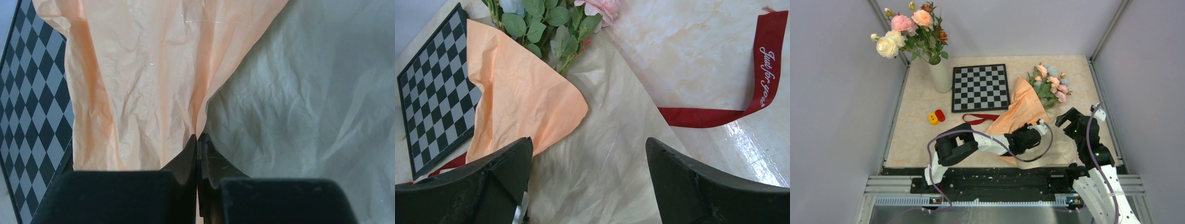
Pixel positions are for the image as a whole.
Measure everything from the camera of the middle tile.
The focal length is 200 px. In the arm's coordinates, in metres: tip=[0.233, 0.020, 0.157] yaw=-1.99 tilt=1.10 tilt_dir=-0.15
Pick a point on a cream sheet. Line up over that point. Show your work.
Cream sheet: pixel (604, 159)
Where the gripper would land: (637, 143)
Gap right in the image ≈ -0.048 m
Gap up in the image ≈ -0.022 m
Image right, in the arm's axes = (cos(yaw), sin(yaw)) = (cos(-1.99), sin(-1.99)) = (-0.407, -0.913)
Image up, in the arm's axes = (-sin(yaw), cos(yaw)) = (0.913, -0.407)
Move = gap right × image right + gap up × image up = -0.048 × (-0.407, -0.913) + (-0.022) × (0.913, -0.407) = (-0.001, 0.053) m
New position = tip + move = (0.233, 0.020) + (-0.001, 0.053) = (0.232, 0.073) m
Length of the move = √((-0.001)² + 0.053²) = 0.053 m
Already lined up (within 0.02 m)? 0.053 ≥ 0.02, so no
